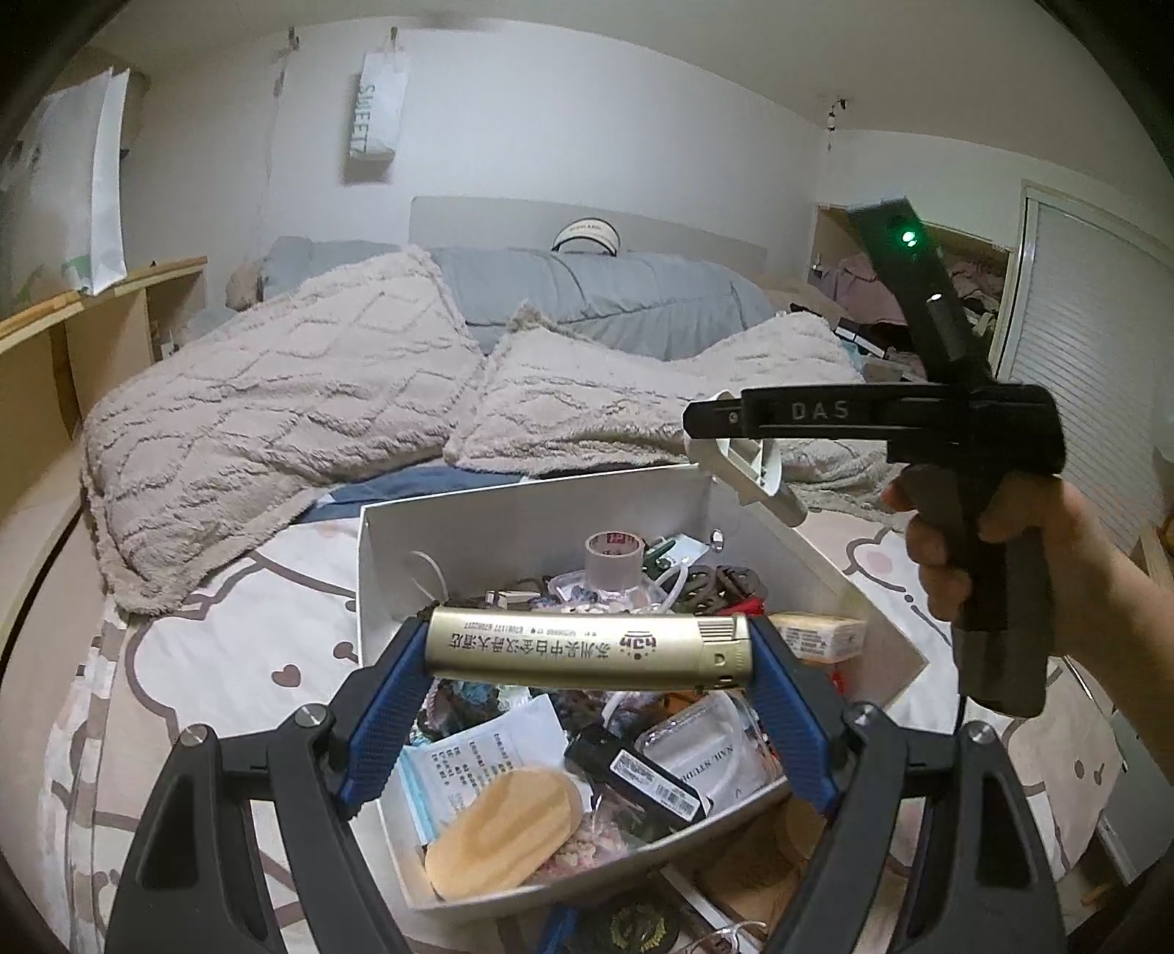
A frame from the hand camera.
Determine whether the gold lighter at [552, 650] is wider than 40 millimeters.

No

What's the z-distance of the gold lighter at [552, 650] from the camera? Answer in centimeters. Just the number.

10.3

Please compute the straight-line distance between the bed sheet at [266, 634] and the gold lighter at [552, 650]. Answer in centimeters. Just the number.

33.1

